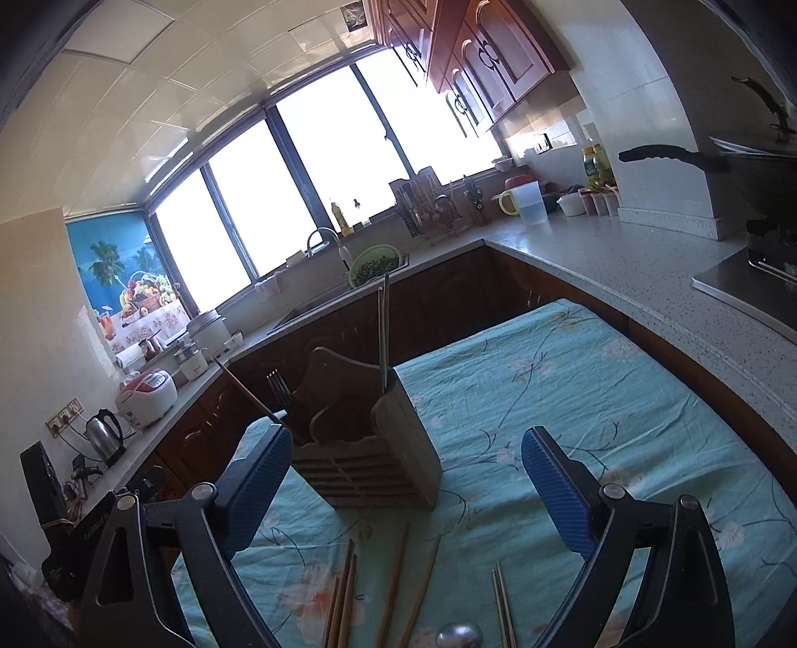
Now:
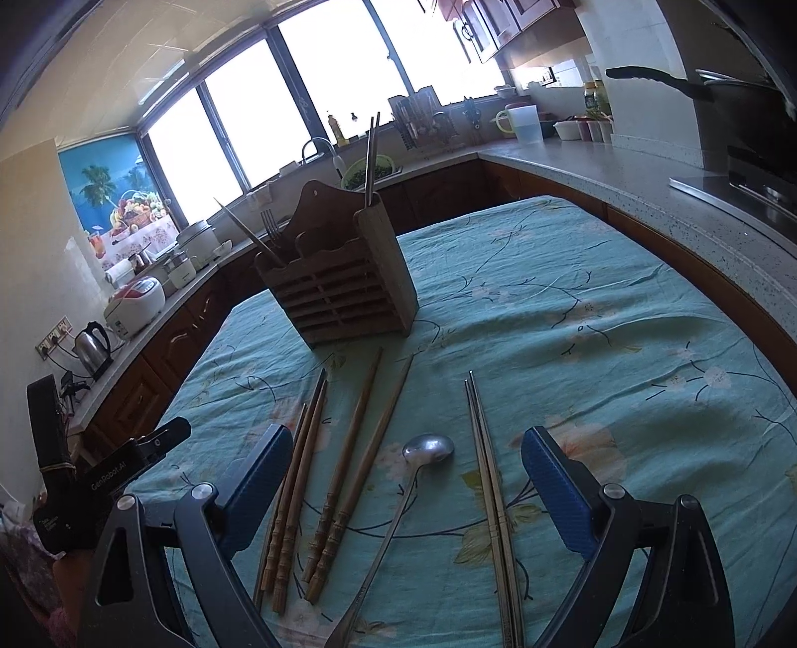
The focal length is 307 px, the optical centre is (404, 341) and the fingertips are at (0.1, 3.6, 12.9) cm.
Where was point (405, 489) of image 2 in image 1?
out of view
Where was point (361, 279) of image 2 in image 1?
[383, 468]
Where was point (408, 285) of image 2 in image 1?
[430, 456]
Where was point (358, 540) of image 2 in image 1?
out of view
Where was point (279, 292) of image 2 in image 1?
[298, 465]
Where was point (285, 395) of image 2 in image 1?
[314, 560]
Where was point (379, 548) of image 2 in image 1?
out of view
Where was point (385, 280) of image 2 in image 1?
[408, 468]
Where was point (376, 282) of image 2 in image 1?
[398, 472]
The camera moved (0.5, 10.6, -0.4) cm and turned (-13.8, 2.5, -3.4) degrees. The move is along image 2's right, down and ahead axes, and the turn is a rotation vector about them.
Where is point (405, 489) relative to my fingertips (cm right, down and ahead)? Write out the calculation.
Same point in image 1: out of view, so can't triangulate
Depth ≈ 18.3 cm
Right of the camera ≈ 0.1 cm
Down from the camera ≈ 9.6 cm
Offset = (right, down, depth) - fingertips = (0.1, 9.6, 18.3) - (0.1, 3.6, 12.9) = (0.0, 6.0, 5.4) cm
Between the fingers? no
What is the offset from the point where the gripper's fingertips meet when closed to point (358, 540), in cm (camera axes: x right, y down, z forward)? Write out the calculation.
Same point in image 1: out of view, so can't triangulate
Depth ≈ 16.3 cm
Right of the camera ≈ -2.9 cm
Down from the camera ≈ 12.6 cm
Offset = (right, down, depth) - fingertips = (-2.9, 12.6, 16.3) - (0.1, 3.6, 12.9) = (-3.0, 9.0, 3.4) cm
Between the fingers? no
